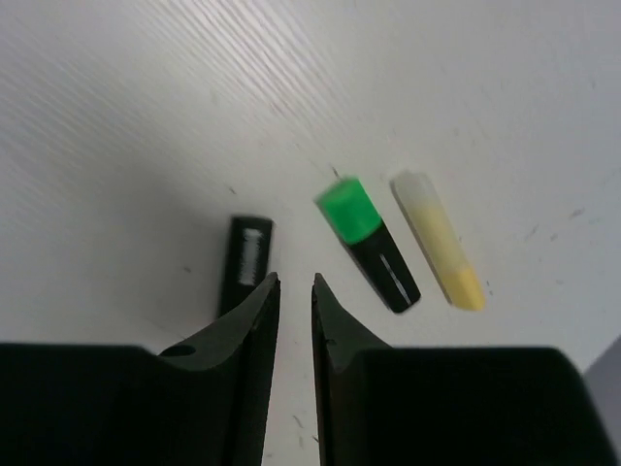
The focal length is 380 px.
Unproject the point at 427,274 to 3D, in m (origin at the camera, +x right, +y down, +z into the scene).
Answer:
(0.084, 0.026, 0.275)

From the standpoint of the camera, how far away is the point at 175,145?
7.77 inches

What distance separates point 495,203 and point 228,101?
195 millimetres

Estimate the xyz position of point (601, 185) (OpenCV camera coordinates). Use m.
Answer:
(0.228, -0.042, 0.295)

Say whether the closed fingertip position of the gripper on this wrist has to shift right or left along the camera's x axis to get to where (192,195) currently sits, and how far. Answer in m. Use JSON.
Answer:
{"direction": "left", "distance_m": 0.059}

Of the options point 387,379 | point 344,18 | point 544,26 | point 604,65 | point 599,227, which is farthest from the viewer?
point 599,227

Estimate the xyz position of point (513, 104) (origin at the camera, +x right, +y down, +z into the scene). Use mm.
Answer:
(133, -88, 247)

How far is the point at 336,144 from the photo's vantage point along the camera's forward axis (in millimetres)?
222

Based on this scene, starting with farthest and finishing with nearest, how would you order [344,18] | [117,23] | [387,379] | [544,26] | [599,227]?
[599,227] > [544,26] > [344,18] > [117,23] > [387,379]

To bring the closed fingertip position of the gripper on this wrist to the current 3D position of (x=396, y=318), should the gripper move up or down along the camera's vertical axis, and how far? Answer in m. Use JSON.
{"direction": "down", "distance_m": 0.043}

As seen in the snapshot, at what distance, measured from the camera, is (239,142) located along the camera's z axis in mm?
206

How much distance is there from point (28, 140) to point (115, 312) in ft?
0.329

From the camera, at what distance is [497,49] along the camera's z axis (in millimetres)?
230

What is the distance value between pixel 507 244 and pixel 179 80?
0.251 metres

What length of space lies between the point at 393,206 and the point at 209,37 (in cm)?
14.4

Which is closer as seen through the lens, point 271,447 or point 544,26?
point 544,26

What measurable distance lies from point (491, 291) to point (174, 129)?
0.258 m

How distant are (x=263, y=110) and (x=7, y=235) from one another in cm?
14.5

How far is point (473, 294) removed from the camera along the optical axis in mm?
272

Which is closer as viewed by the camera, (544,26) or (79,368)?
(79,368)

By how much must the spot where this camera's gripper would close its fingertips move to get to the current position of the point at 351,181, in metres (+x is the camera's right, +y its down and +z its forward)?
(0.030, -0.050, 0.073)

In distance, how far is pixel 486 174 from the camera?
0.260 meters

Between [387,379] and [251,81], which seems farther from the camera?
[251,81]

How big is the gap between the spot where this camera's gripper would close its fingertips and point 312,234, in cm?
9.1

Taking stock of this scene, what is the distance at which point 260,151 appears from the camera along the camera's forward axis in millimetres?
211

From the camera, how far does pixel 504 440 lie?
2.9 centimetres

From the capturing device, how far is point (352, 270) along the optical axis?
256 millimetres
